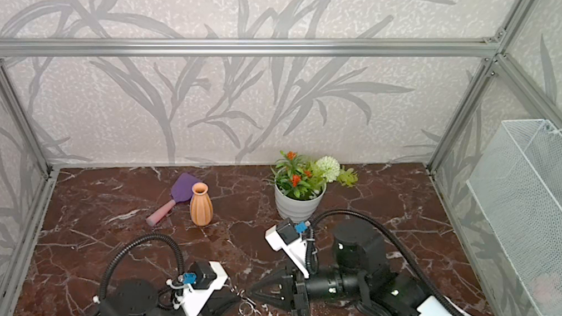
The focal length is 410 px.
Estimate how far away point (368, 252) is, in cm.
56.6
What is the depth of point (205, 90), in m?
1.08
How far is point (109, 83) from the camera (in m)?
1.05
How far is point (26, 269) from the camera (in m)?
1.02
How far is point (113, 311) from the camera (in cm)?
50.8
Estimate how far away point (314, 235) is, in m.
0.64
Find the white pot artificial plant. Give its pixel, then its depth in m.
(299, 184), 0.989 m
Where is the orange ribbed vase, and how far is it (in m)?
(201, 210), 1.034 m
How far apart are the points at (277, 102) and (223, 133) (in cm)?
18.1
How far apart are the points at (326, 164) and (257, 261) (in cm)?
29.5
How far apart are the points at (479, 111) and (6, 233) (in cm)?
128.1
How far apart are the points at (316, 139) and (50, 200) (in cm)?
78.9
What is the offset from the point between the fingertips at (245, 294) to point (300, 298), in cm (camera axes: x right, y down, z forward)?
7.9, -0.6, -5.9
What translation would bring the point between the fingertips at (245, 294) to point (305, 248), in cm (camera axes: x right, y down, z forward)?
9.1, -8.0, -3.9
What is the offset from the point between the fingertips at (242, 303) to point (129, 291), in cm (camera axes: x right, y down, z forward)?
-15.3, -4.8, -13.5
